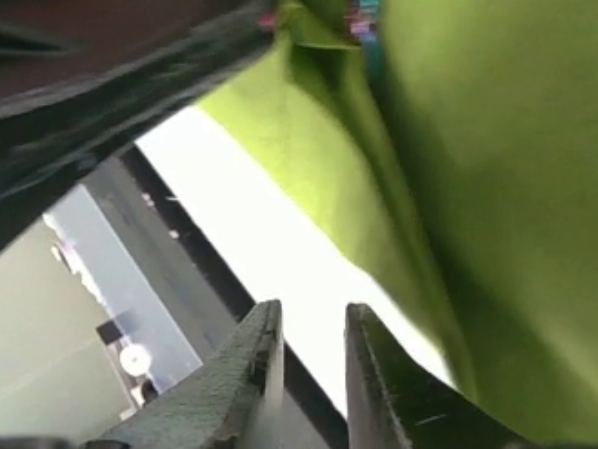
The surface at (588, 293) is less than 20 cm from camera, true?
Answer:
yes
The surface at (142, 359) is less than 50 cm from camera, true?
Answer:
no
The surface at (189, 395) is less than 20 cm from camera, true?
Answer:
yes
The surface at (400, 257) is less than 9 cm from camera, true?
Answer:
no
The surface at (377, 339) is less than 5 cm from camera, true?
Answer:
no
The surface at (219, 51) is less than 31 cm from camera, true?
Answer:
yes
